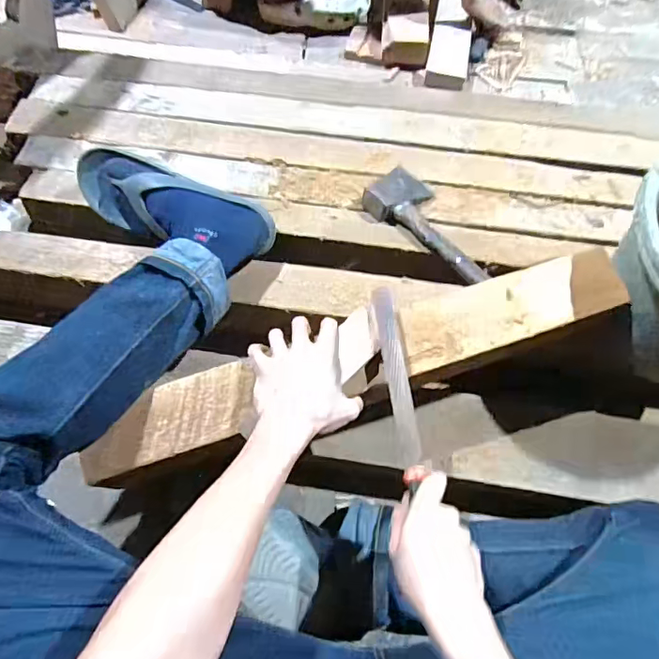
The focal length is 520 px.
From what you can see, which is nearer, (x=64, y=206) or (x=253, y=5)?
(x=64, y=206)

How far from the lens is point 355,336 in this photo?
57.5cm

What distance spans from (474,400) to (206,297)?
0.37 meters

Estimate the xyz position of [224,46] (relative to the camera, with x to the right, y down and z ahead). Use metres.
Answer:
(-0.243, -0.657, 1.213)

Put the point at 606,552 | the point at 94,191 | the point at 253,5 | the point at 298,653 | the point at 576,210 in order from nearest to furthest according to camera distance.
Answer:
the point at 298,653 < the point at 606,552 < the point at 94,191 < the point at 576,210 < the point at 253,5

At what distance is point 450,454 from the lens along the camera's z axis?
2.228ft

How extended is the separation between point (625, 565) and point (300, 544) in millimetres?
343

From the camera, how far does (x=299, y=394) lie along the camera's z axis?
0.51 meters

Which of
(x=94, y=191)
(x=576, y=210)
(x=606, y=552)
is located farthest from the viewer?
(x=576, y=210)

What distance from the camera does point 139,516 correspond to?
67.0 cm

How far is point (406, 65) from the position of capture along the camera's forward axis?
3.967 ft

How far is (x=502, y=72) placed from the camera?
4.131 ft

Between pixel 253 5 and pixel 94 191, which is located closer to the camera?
pixel 94 191

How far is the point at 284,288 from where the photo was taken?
2.408ft

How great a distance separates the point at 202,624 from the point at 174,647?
23 mm

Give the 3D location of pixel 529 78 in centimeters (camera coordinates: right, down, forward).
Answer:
(48.2, -60.3, 125.6)

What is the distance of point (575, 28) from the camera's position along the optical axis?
1.35 m

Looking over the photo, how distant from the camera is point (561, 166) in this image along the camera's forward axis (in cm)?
89.5

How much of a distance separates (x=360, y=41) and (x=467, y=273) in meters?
0.79

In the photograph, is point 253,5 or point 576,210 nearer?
point 576,210

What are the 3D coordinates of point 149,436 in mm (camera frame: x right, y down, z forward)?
(-188, 112, 546)

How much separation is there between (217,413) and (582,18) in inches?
56.18

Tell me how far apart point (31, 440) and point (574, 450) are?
66.8 cm
